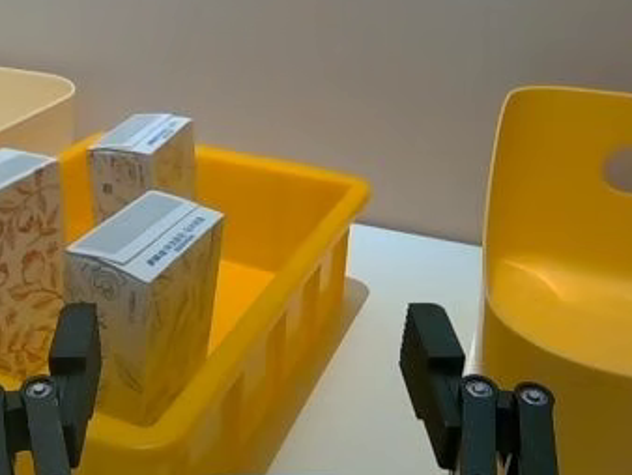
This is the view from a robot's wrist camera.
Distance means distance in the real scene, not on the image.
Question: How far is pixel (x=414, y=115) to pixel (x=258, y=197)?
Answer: 13.0 centimetres

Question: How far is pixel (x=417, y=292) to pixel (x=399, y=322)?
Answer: 3.8 centimetres

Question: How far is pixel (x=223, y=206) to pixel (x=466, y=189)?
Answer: 16.9 centimetres

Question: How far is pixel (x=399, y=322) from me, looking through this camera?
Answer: 42.7 centimetres

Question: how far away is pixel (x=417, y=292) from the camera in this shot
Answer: 45.9 centimetres

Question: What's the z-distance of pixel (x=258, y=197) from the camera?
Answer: 43.3 centimetres

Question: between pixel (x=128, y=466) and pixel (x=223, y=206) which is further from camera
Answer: Pixel (x=223, y=206)

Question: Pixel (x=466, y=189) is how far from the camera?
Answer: 51.0 centimetres

